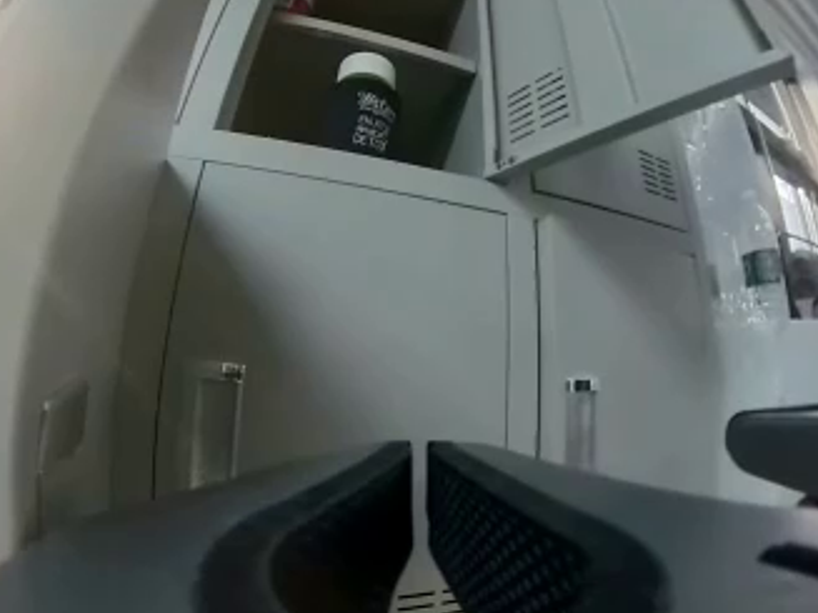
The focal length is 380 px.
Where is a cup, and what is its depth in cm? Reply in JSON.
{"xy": [366, 103], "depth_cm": 35.5}
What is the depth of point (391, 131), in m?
0.365
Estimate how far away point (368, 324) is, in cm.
27.4
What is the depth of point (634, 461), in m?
0.307
